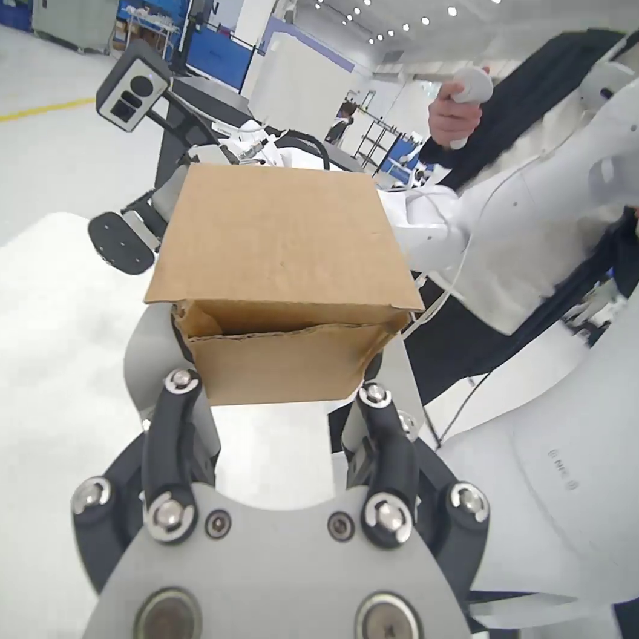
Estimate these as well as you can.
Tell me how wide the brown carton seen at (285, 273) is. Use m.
0.085 m.
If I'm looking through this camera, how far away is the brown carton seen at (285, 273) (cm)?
9.5 cm.
